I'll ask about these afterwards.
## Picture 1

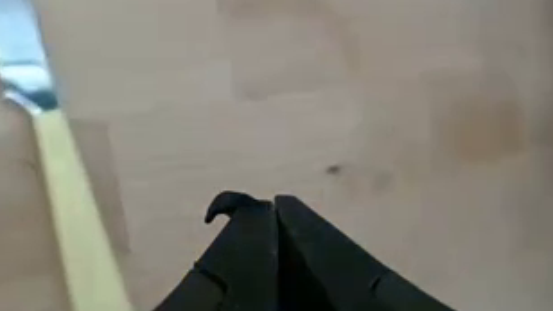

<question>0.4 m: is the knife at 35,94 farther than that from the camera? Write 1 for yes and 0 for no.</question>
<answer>0</answer>
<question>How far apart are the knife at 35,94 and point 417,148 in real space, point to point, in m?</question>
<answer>Approx. 0.171 m.</answer>
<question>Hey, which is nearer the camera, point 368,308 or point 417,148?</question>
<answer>Point 368,308.</answer>
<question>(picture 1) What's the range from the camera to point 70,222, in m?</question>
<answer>Approx. 0.188 m.</answer>
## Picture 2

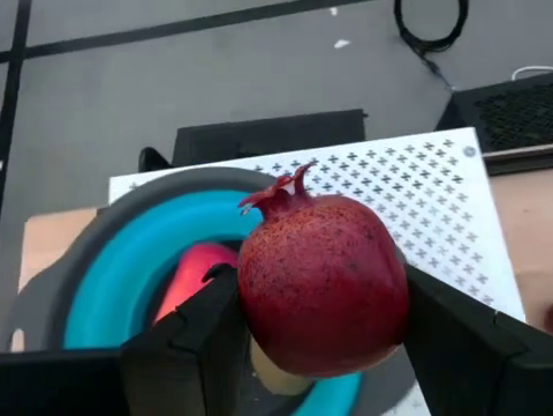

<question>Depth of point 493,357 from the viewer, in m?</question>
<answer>Approx. 0.059 m.</answer>
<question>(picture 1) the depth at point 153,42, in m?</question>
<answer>Approx. 0.207 m.</answer>
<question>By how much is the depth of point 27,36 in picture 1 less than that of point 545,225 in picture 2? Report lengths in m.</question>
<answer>0.223 m.</answer>
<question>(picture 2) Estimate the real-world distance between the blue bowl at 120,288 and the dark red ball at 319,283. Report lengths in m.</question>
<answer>Approx. 0.219 m.</answer>
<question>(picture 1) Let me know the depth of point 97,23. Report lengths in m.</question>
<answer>Approx. 0.196 m.</answer>
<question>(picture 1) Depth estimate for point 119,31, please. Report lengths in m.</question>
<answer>Approx. 0.200 m.</answer>
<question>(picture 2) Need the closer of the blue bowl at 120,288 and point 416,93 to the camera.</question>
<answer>The blue bowl at 120,288.</answer>
